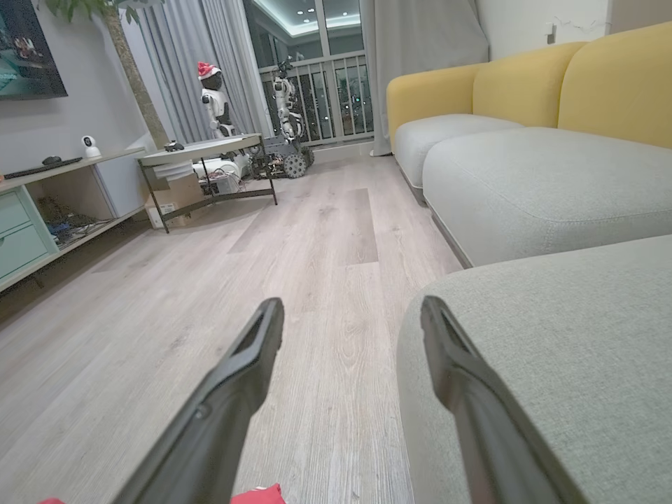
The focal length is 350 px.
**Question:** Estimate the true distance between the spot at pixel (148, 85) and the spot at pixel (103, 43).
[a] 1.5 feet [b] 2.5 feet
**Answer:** [a] 1.5 feet

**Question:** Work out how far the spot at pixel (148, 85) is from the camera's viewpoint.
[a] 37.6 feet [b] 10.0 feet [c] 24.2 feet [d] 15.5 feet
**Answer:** [b] 10.0 feet

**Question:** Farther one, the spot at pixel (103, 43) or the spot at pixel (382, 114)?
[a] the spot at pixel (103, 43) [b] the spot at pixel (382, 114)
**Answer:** [b] the spot at pixel (382, 114)

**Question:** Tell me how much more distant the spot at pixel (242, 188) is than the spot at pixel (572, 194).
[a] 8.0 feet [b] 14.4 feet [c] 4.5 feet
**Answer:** [a] 8.0 feet

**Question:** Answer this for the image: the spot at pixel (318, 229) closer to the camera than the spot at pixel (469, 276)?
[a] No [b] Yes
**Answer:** [a] No

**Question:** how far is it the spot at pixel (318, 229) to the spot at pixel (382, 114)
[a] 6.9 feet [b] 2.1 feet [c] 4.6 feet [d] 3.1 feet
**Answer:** [a] 6.9 feet

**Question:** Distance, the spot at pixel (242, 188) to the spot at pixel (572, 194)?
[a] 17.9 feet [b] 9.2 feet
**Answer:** [b] 9.2 feet

